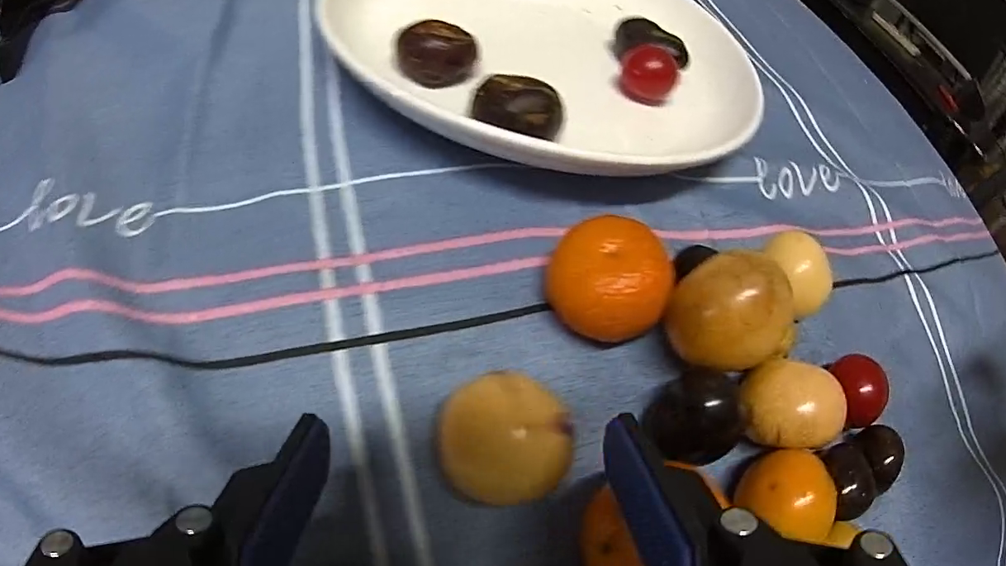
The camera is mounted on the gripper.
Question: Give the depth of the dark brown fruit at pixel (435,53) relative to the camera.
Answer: 22.2 centimeters

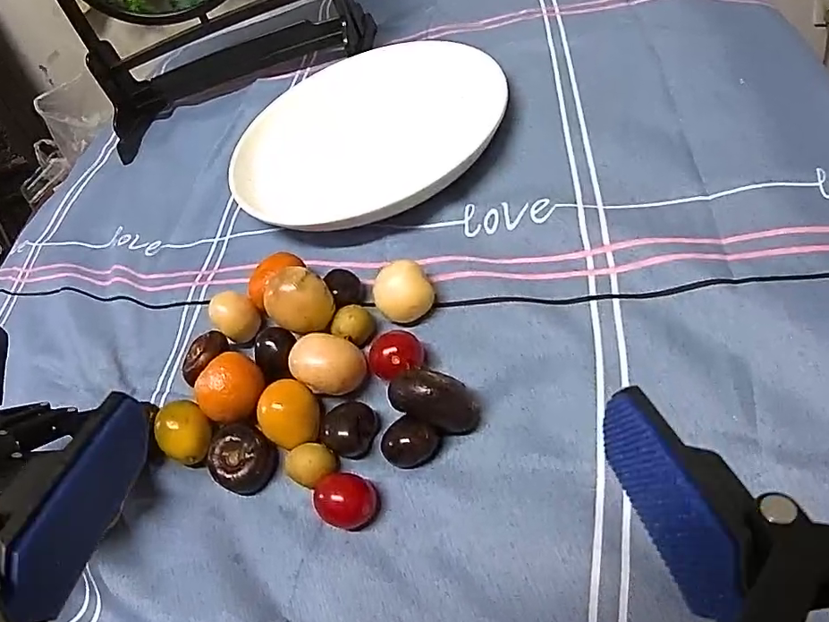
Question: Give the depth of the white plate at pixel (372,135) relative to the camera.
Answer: 49.7 centimeters

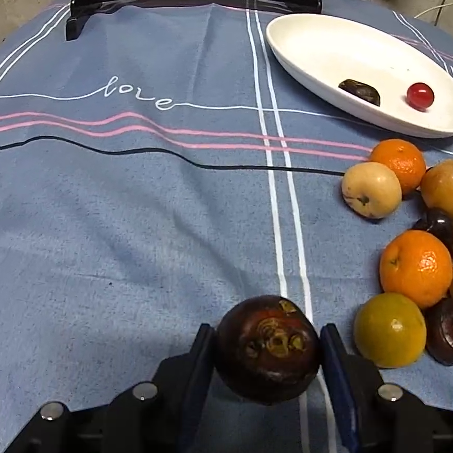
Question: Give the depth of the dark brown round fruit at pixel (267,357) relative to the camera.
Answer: 10.4 centimeters

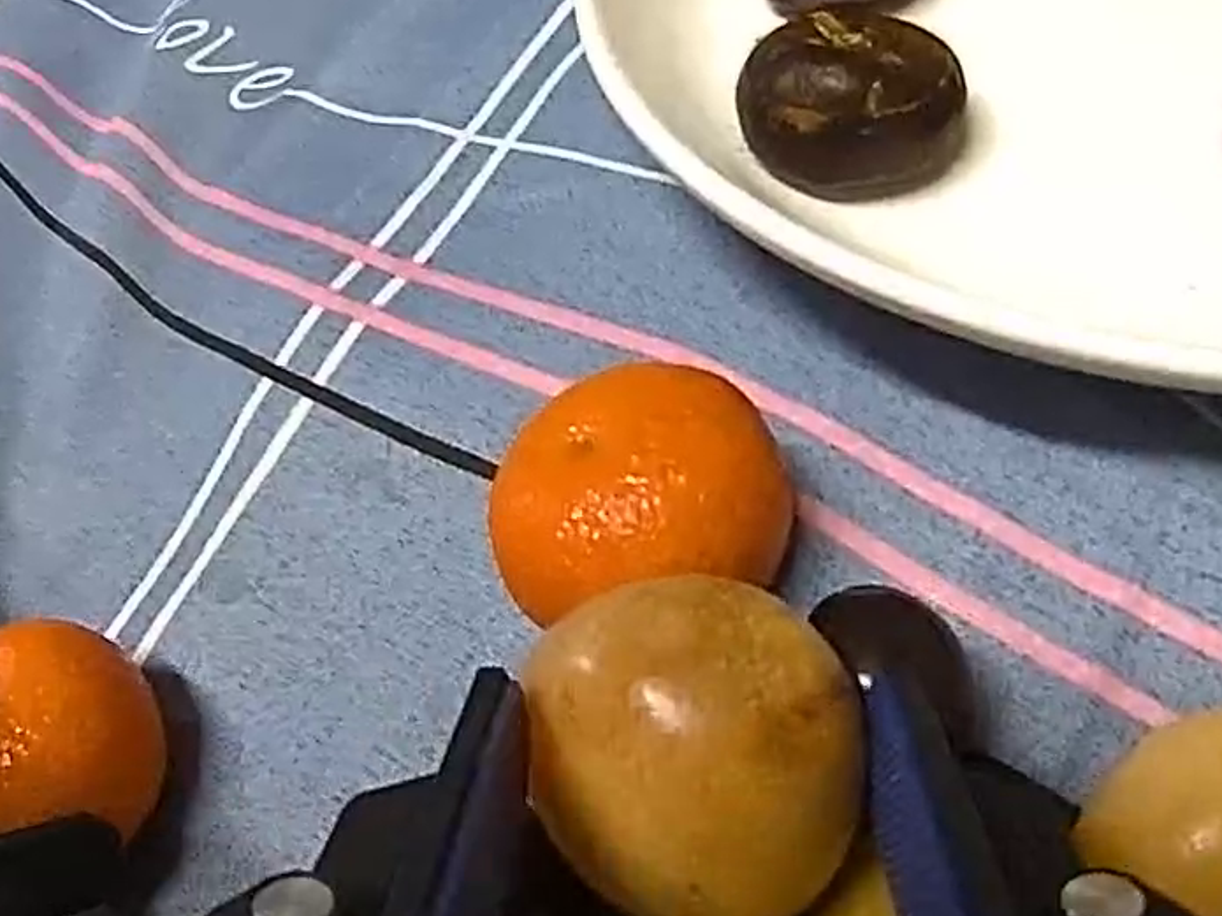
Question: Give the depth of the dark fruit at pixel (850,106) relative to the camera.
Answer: 18.1 centimeters

